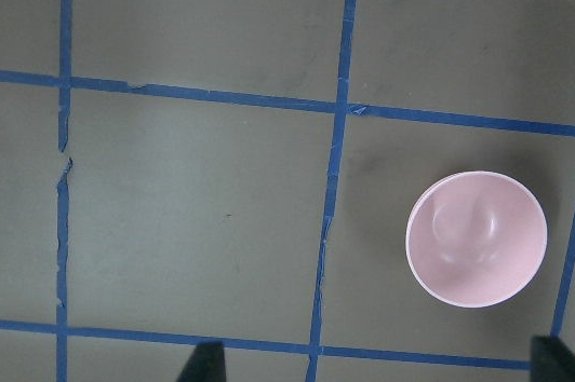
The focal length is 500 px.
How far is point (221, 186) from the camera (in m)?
0.461
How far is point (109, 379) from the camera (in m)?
0.494
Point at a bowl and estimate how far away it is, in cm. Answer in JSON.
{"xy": [478, 224], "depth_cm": 47.3}
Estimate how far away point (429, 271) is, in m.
0.448
